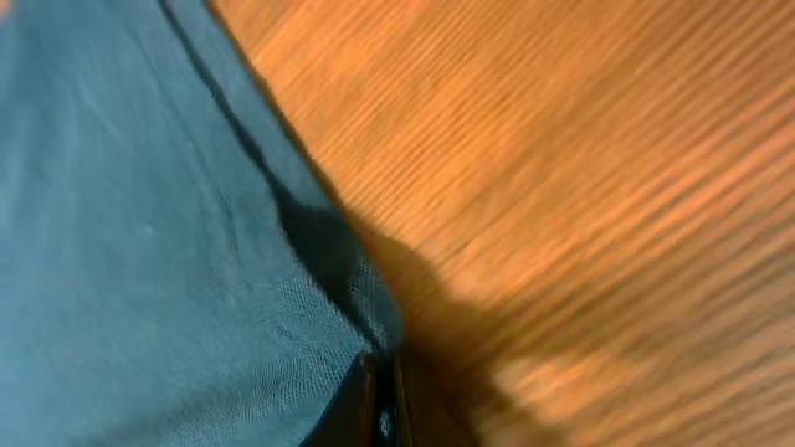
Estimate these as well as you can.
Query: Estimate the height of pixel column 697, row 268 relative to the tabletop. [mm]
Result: 0
